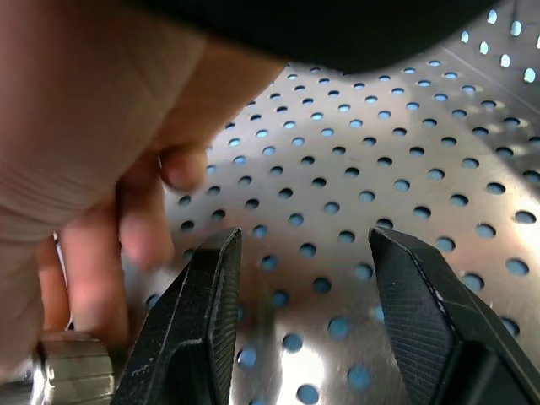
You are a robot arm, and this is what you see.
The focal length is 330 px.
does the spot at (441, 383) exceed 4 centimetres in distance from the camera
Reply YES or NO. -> YES
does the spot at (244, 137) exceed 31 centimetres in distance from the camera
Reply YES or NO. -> NO
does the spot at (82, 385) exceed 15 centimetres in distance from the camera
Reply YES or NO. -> NO
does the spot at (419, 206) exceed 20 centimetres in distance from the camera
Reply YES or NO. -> NO
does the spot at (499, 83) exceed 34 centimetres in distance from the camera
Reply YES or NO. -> NO
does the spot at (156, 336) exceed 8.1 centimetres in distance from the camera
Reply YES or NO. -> NO
